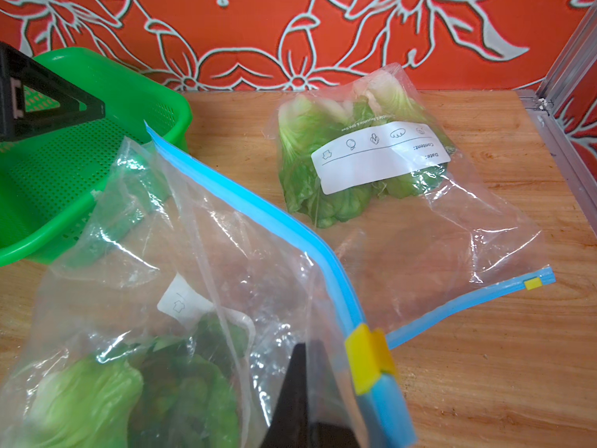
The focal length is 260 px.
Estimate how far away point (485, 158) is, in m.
0.384
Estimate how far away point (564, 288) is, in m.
0.275
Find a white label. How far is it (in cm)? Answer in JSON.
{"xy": [378, 152], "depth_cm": 27.9}
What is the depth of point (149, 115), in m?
0.416
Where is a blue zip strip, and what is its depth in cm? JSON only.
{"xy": [512, 285], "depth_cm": 26.7}
